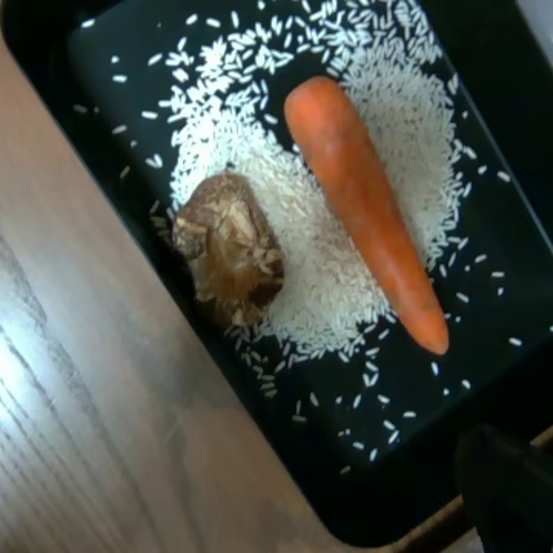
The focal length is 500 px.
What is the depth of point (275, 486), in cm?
24.4
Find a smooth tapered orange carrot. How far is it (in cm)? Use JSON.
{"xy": [331, 135], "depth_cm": 21.0}
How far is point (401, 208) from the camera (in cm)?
24.2
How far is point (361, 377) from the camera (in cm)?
24.5
